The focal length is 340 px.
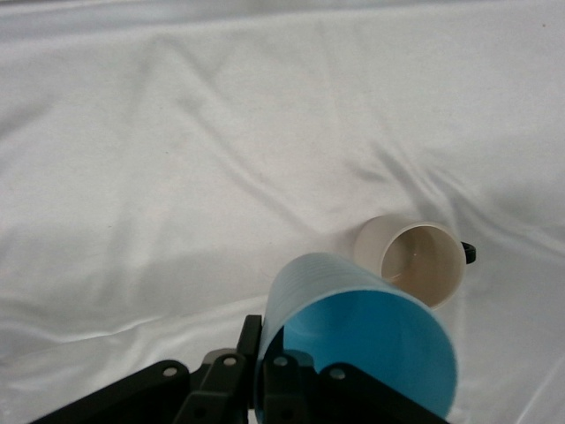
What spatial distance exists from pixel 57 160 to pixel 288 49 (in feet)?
0.901

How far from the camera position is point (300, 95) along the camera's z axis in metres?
0.385

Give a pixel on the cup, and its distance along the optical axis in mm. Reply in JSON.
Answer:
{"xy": [352, 332], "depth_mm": 199}

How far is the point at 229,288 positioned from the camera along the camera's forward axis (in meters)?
0.402

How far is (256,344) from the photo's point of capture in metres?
0.135

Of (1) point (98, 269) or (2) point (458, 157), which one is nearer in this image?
(1) point (98, 269)

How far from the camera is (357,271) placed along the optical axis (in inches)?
6.36

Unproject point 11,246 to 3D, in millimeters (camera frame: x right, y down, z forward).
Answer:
(-294, 33, 363)

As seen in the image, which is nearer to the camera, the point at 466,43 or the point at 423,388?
the point at 423,388

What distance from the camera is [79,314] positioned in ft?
1.251

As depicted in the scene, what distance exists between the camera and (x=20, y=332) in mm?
375

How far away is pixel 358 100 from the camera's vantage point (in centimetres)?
39.5

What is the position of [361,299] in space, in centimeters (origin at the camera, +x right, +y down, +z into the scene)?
(4.5, 5.0, 20.3)

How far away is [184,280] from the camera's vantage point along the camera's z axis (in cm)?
39.3

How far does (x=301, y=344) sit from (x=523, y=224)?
0.394 metres

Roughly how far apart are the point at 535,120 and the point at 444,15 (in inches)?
6.93

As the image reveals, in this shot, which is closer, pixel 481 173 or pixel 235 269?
pixel 235 269

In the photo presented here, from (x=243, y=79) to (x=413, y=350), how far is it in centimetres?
32.1
